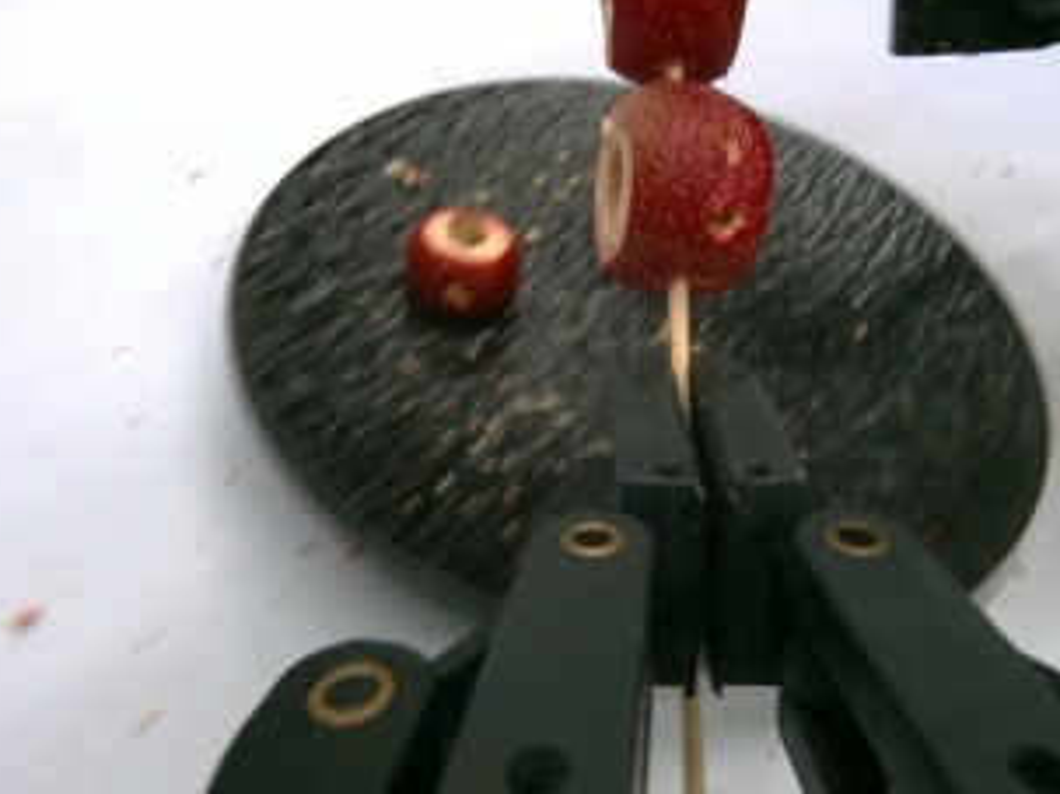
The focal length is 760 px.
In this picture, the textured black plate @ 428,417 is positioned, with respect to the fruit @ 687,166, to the left.
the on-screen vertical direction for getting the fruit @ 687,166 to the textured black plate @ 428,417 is down
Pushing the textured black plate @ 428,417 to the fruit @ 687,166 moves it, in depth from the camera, closer
